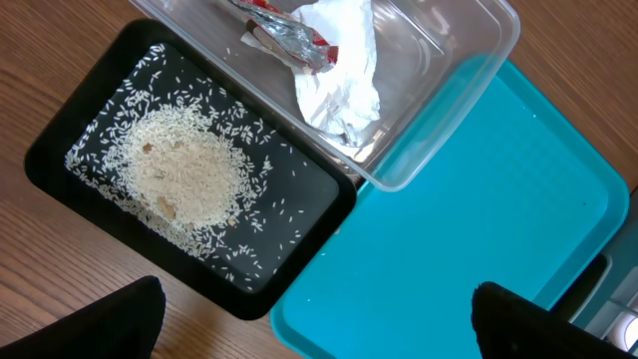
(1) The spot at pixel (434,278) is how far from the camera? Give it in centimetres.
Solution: 40.1 centimetres.
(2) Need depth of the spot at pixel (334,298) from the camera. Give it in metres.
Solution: 0.387 metres.
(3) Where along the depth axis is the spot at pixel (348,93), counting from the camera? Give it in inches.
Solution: 12.6 inches.
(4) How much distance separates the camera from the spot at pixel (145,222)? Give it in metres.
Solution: 0.345 metres.
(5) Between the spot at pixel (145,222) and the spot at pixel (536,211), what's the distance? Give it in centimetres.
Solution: 46.7 centimetres.
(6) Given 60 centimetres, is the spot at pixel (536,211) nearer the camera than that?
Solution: Yes.
